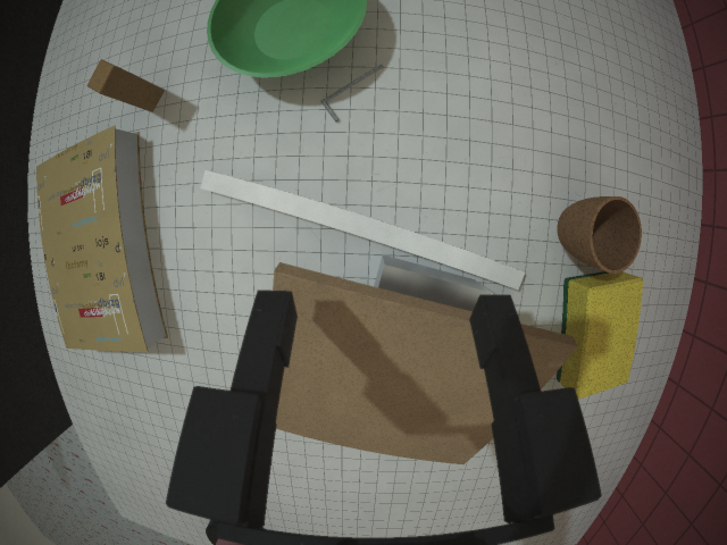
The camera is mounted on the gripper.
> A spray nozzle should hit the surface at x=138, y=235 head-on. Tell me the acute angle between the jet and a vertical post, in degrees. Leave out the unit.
90
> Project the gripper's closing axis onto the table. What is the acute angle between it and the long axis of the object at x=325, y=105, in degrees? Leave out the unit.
35
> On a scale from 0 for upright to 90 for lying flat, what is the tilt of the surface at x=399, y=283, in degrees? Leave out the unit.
90
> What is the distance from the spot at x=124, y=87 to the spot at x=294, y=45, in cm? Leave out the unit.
12.7
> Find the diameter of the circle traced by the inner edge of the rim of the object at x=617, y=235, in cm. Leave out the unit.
4.6
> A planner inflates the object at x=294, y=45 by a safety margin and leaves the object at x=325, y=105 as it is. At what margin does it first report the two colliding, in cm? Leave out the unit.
2.4
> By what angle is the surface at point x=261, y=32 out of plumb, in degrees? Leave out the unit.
90
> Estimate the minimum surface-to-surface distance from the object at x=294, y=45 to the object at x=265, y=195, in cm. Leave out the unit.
7.0
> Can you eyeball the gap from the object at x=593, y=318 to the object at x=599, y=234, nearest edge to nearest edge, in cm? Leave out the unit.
1.3
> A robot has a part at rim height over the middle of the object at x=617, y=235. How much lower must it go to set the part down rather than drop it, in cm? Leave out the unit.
4.8
